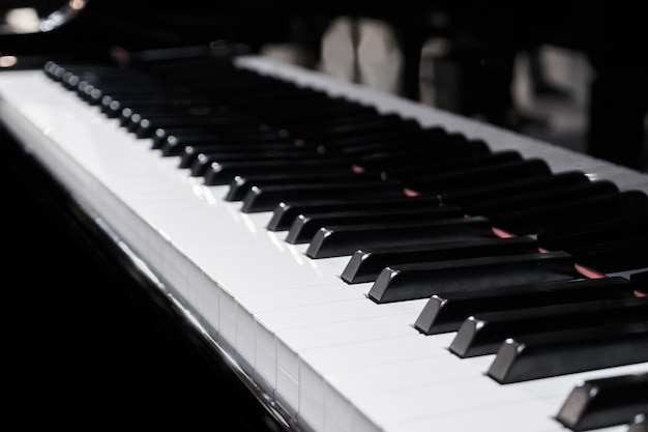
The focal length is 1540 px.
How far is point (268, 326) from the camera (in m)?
0.553
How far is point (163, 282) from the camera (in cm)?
69.9
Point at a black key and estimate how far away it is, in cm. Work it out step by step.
Position in the image: (513, 299)
Opposite edges: (416, 318), (631, 283)
Size in pixels = sqrt((631 - 416)**2 + (318 - 283)**2) = 218 px
True size ~ 7.8 cm
Distance from the camera = focal length * true size / size in pixels = 1540 * 7.8 / 218 = 55.1 cm
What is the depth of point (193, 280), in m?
0.645
